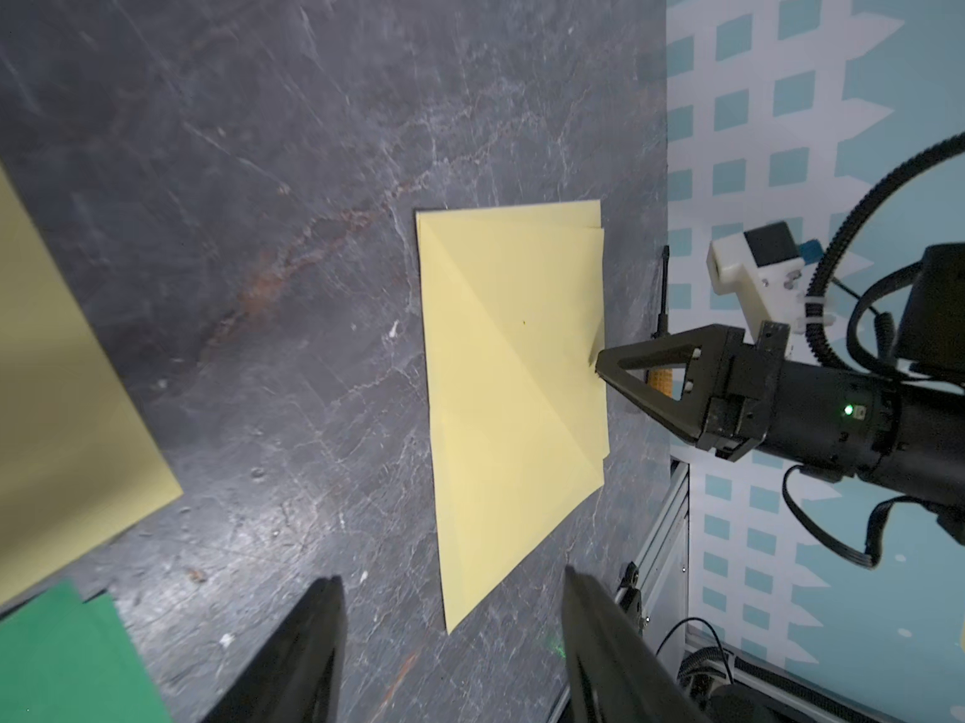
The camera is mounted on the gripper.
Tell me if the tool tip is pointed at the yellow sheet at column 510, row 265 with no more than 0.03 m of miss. No
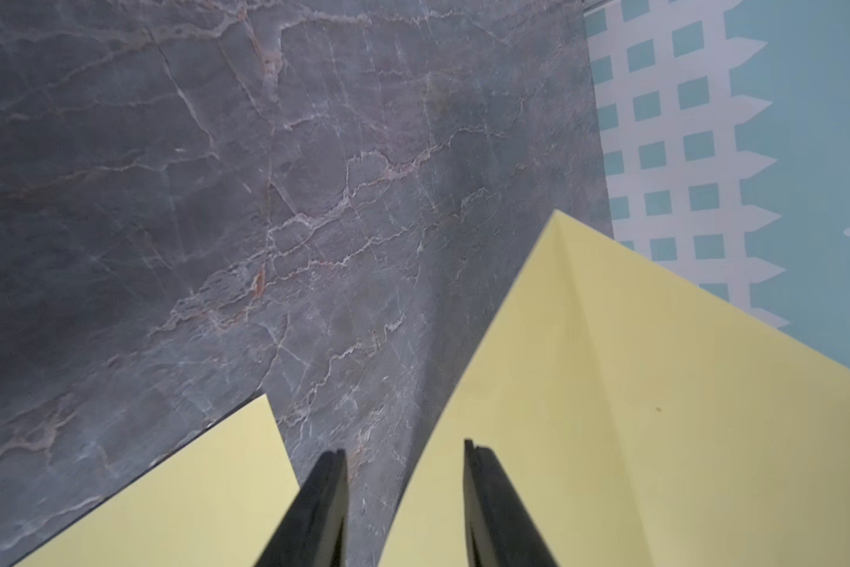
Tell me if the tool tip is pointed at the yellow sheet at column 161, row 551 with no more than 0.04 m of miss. No
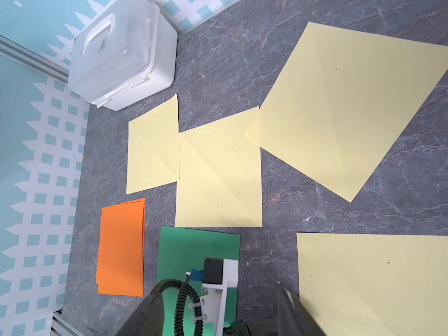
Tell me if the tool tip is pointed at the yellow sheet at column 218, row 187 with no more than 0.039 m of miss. No
